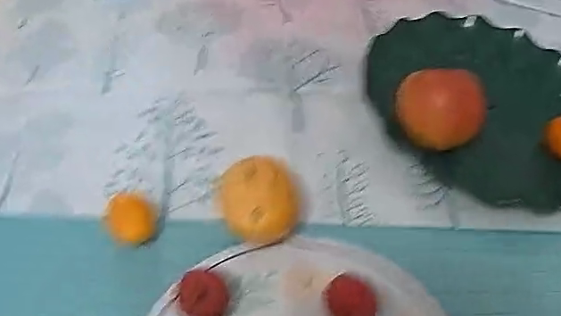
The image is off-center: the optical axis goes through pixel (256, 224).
I need the 3D location of the red apple in the camera's coordinate frame (x forward, y left, z up). What is it in meters?

[0.372, -0.130, 0.087]

